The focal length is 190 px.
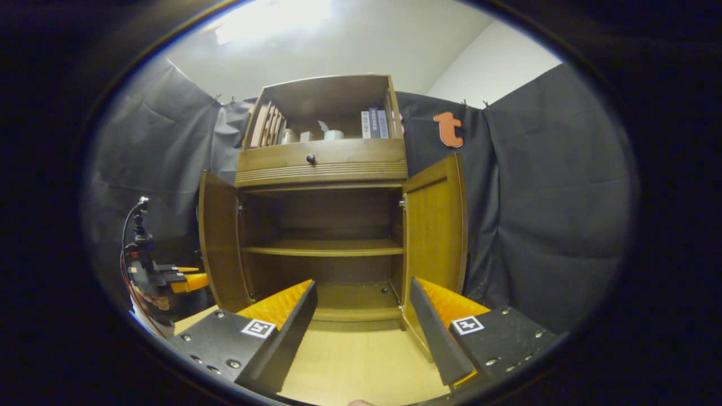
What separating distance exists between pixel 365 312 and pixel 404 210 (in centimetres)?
43.0

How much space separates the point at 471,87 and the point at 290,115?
1.725m

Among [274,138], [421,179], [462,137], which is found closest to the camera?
[421,179]

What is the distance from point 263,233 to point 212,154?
62.5 cm

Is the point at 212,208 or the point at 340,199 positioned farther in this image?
the point at 340,199

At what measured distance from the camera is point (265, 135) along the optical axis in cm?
68.7

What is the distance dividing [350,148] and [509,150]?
987 mm

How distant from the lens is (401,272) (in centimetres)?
56.6

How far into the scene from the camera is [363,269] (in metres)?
0.867

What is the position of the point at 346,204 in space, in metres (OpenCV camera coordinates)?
(-0.077, -0.016, 0.877)

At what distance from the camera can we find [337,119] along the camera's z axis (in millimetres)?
889

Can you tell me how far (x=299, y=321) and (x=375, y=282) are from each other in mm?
861

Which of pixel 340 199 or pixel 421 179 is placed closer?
pixel 421 179

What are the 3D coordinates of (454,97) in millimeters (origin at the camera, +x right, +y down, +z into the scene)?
(1061, -1428, 1524)

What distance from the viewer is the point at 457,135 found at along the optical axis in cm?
95.3

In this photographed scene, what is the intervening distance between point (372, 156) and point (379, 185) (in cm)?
10.1

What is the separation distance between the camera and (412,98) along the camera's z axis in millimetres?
969

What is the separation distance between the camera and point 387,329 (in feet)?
1.656

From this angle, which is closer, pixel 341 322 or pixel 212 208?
pixel 212 208

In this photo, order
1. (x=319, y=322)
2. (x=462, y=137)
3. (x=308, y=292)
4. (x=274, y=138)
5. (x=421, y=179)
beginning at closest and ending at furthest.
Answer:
(x=308, y=292) < (x=421, y=179) < (x=319, y=322) < (x=274, y=138) < (x=462, y=137)

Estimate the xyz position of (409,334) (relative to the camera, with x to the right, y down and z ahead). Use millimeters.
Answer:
(147, 443, 416)

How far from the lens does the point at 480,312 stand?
0.257 ft

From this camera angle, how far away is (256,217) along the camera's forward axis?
0.622 m
